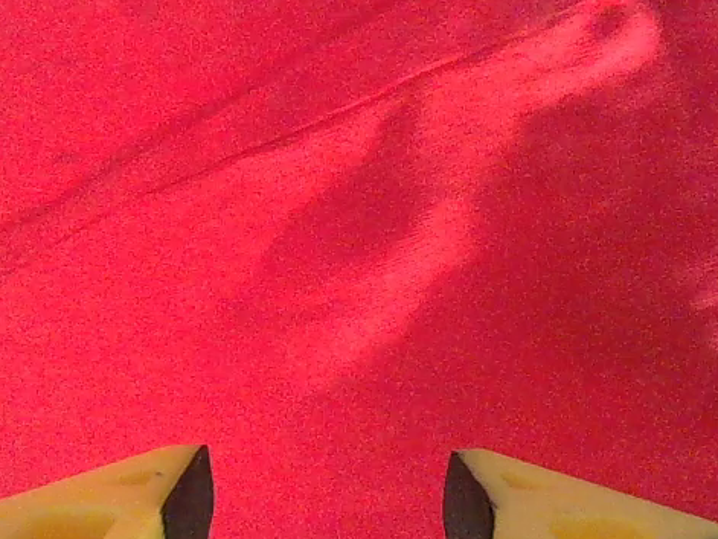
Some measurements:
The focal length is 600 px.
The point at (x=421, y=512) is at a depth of 135 mm.
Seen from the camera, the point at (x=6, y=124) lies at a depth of 153 mm.
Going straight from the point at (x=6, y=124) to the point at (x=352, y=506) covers 133 mm.
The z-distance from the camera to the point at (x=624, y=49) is 98 mm.
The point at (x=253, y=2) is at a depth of 119 mm.
